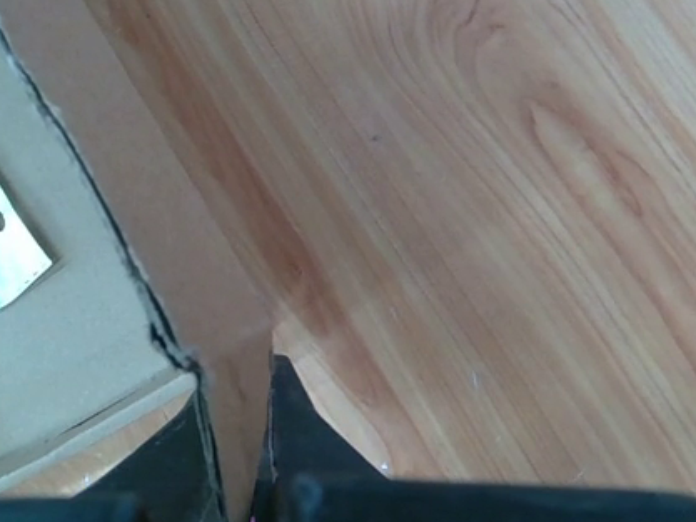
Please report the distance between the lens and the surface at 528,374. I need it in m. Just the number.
0.232
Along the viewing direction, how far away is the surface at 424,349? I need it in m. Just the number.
0.235
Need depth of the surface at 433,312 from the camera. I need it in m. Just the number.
0.236
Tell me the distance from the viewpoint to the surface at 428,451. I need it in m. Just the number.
0.234
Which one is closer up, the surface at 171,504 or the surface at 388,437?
surface at 171,504
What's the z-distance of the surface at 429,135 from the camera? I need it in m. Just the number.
0.239
